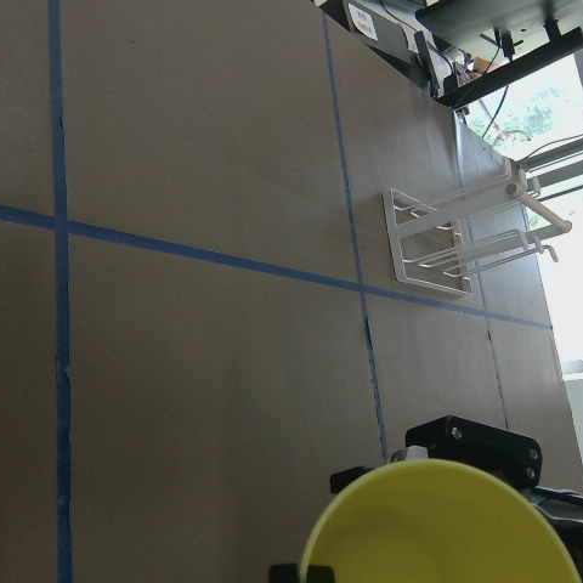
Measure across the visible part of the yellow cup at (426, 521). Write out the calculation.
Real span ≈ 8.6 cm
Opposite edges: (317, 521), (545, 521)
Apparent span = 545 - 317 = 228 px
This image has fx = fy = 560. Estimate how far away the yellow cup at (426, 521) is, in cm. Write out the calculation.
Distance = focal length × real span / apparent span = 560 × 8.6 / 228 = 21.1 cm
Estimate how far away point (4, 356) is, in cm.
34.8
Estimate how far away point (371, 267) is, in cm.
71.9
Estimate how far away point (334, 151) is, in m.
0.718
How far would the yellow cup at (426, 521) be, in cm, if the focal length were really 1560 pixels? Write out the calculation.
Distance = focal length × real span / apparent span = 1560 × 8.6 / 228 = 58.8 cm
